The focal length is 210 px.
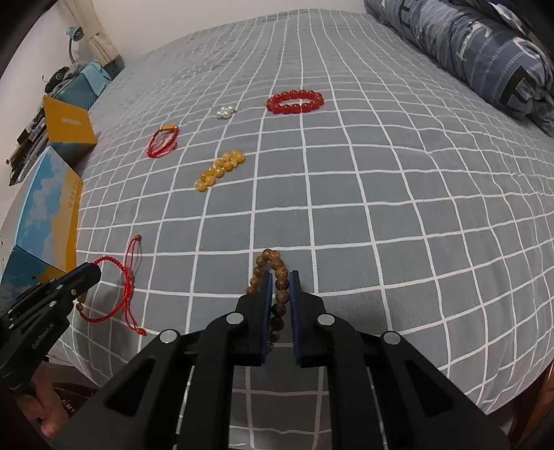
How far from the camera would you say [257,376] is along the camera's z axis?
4.69 inches

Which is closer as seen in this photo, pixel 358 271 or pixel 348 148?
pixel 358 271

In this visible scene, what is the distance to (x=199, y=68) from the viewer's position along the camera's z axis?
1.593 feet

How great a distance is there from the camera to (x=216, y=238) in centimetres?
18.1

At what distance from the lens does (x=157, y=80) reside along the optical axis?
1.740 feet

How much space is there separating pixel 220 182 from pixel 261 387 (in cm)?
19.0

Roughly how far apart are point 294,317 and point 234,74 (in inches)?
19.95

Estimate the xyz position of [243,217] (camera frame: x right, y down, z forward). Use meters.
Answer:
(-0.035, -0.007, 0.187)

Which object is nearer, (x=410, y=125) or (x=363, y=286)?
(x=363, y=286)

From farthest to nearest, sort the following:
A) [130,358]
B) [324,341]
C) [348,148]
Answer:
[348,148], [130,358], [324,341]

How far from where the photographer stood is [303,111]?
0.845ft

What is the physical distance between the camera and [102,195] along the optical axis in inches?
9.61

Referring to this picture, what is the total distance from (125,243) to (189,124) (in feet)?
0.676

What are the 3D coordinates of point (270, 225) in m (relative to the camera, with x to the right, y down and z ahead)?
(-0.011, 0.000, 0.180)

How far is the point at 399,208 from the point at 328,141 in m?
0.106

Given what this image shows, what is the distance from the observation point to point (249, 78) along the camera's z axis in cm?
36.0

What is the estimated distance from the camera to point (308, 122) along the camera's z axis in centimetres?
24.2
